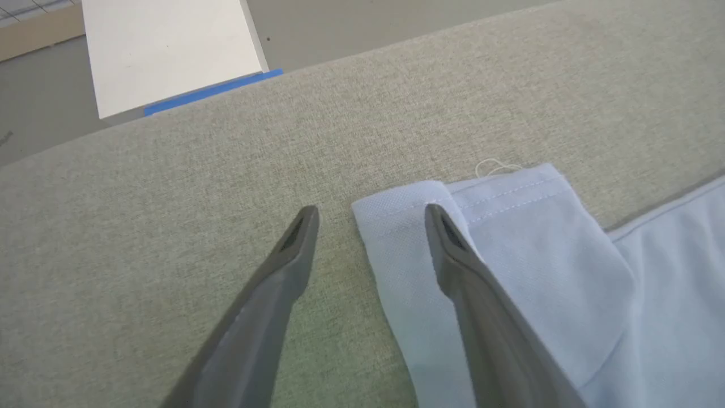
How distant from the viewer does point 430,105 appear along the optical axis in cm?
14.1

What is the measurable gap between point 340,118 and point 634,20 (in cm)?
20.2

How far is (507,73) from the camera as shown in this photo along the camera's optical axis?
0.490 ft

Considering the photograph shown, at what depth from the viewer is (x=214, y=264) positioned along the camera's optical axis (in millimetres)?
117

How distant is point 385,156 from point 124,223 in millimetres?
122

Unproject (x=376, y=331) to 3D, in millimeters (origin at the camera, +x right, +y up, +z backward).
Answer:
(6, -58, -114)

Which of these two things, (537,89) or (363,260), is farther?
(537,89)

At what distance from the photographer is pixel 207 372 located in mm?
52

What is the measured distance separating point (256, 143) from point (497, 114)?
0.12m

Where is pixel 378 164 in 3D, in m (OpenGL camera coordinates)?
(0.008, 0.014, -0.130)

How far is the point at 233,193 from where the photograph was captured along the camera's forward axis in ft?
0.41

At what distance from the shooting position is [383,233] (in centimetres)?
12.1

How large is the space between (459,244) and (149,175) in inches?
5.45

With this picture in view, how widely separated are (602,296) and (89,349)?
22.1cm

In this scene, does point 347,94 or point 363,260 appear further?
point 347,94

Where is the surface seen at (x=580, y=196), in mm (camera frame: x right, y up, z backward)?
(105, -2, -129)

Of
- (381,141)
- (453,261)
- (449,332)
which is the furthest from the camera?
(381,141)

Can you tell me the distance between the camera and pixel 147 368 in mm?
108

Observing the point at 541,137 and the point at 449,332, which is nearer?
the point at 449,332

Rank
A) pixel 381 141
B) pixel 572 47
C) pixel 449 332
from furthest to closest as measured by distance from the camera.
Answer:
pixel 572 47, pixel 381 141, pixel 449 332

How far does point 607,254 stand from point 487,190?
59mm

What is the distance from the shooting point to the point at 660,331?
117 millimetres

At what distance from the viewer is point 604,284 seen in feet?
0.38
